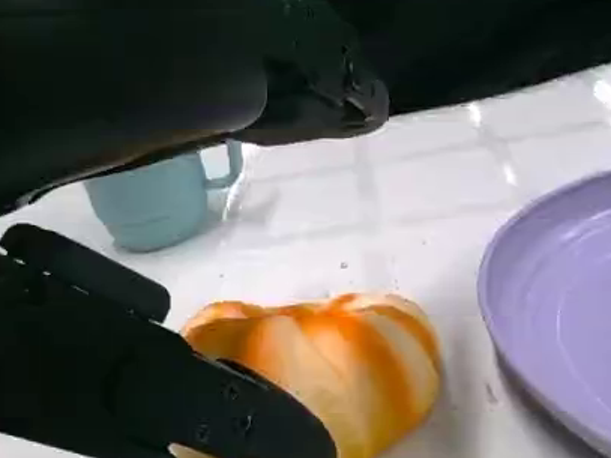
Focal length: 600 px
Q1. which one is more distant the spot at (373, 263) or the spot at (317, 191)
A1. the spot at (317, 191)

Q2. Report the depth difference of the spot at (425, 143) with respect to the spot at (239, 244). Answer in cm.
A2. about 7.6 cm

Q3. If you measured from the camera, would the spot at (479, 253) or the spot at (303, 359) be closer?
A3. the spot at (303, 359)

Q4. Report the depth value at the spot at (407, 383). Answer in cm.
A4. about 18.7 cm

